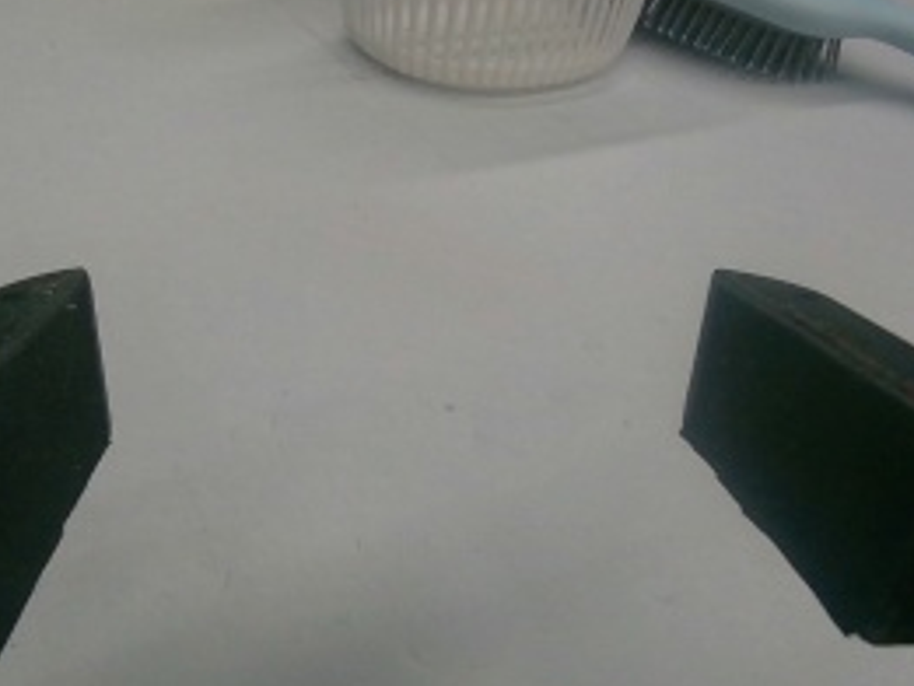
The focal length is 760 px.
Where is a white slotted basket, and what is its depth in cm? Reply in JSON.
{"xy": [478, 15], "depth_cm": 28.0}
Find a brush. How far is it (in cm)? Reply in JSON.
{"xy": [761, 5], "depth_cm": 31.5}
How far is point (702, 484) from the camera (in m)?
0.171
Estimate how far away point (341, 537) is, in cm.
15.4
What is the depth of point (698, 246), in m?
0.240
